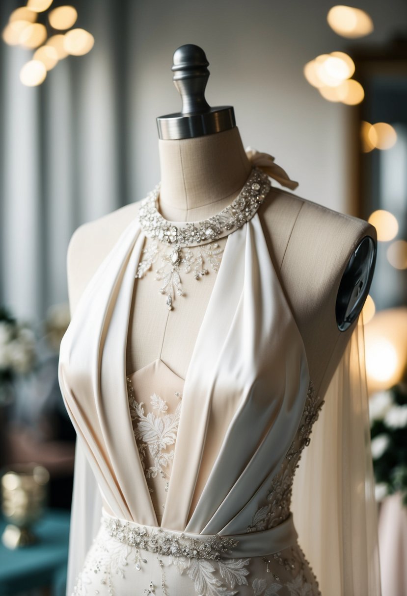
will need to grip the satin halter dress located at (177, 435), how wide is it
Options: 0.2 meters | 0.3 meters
0.3 meters
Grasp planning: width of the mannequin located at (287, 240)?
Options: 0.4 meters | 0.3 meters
0.4 meters
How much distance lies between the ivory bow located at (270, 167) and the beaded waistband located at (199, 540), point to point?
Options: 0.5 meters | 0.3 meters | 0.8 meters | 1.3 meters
0.5 meters
